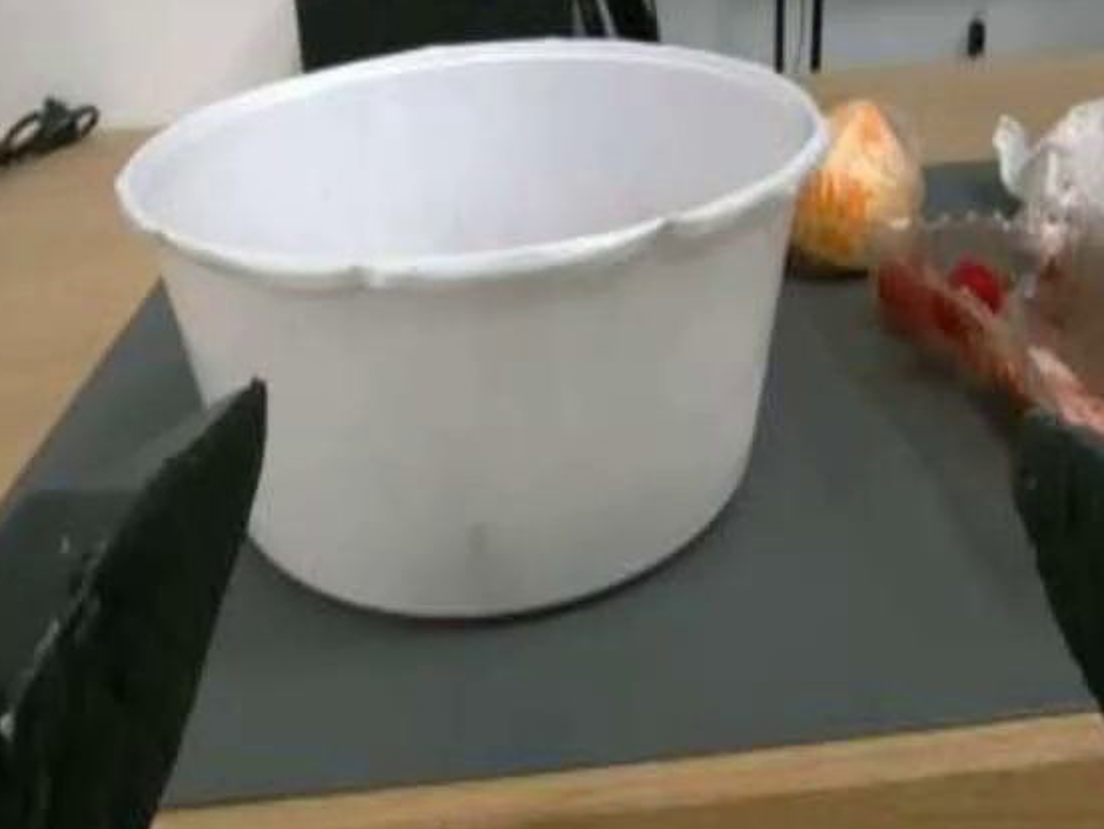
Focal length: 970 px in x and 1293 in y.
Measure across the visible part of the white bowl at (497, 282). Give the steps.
Real size ≈ 21.9 cm
Opposite edges: (446, 47), (567, 603)
Apparent size = √((567 - 446)² + (603 - 47)²) = 569 px
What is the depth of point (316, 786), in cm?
25.2
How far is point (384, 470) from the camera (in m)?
0.268
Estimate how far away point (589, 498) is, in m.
0.282
